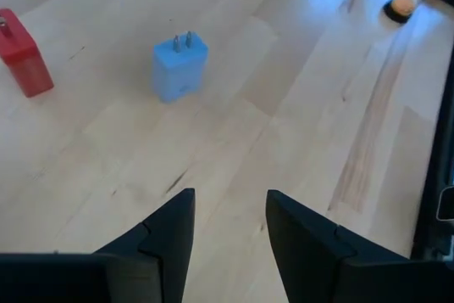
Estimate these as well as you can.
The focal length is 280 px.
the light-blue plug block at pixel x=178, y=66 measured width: 58mm
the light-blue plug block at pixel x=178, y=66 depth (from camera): 240mm
